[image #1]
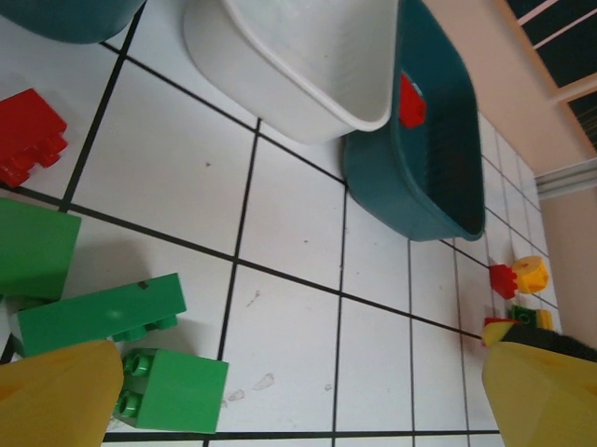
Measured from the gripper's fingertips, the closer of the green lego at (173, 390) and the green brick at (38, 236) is the green lego.
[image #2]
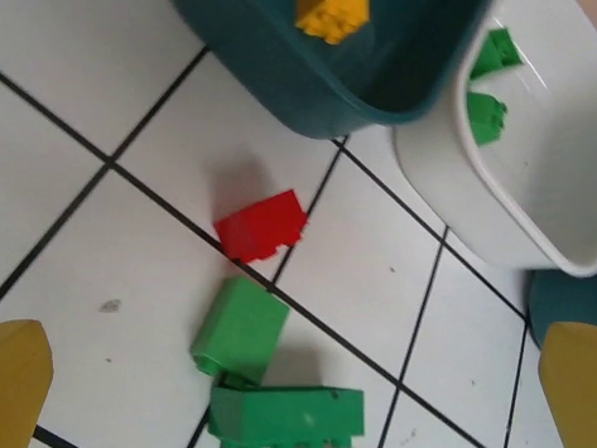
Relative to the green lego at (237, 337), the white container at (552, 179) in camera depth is farther.
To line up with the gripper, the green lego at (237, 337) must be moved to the right in this image.
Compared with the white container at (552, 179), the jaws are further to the left in the image.
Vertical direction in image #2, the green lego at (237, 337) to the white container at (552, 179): up.
